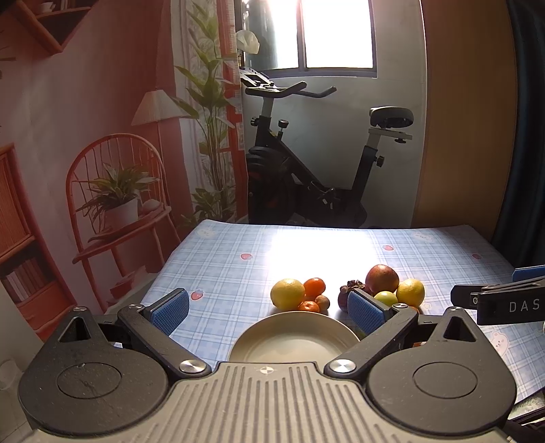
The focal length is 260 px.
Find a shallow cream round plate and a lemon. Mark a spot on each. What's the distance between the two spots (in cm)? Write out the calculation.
Shallow cream round plate: pixel (298, 336), depth ~ 38.0 cm
Lemon: pixel (288, 291), depth ~ 41.7 cm
Gap across the image ~ 6.8 cm
Depth gap = 41.7 - 38.0 = 3.7 cm
Total distance = sqrt(gap across the image**2 + depth gap**2) = sqrt(6.8**2 + 3.7**2) = 7.7 cm
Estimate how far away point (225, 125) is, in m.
1.113
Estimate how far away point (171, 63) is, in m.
0.774
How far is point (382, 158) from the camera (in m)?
1.007
